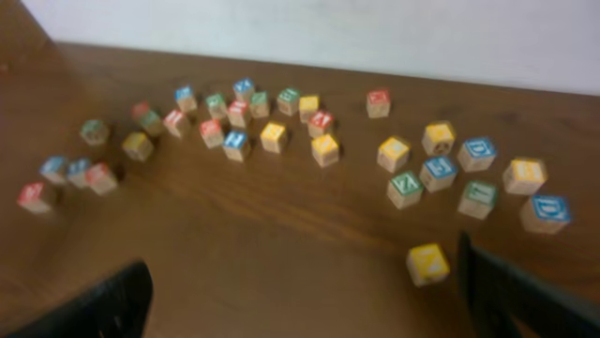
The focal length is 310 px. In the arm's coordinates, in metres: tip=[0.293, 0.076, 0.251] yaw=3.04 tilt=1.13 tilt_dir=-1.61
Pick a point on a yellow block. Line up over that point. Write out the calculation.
Yellow block: at (323, 144)
Going straight down, the gripper lands: below the picture
Error right in the picture ≈ 0.007 m
Error up in the picture ≈ 0.274 m
Picture right, in the arm's axes = (cos(yaw), sin(yaw)) = (cos(3.04), sin(3.04)) = (-0.995, 0.101)
Picture up, in the arm's axes = (-sin(yaw), cos(yaw)) = (-0.101, -0.995)
Move = error right × picture right + error up × picture up = 0.007 × (-0.995, 0.101) + 0.274 × (-0.101, -0.995) = (-0.035, -0.272) m
Goal = tip + move = (0.293, 0.076) + (-0.035, -0.272) = (0.258, -0.196) m
Distance to move = √((-0.035)² + (-0.272)²) = 0.274 m
Lined up before moving (within 0.02 m)? 0.274 ≥ 0.02, so no
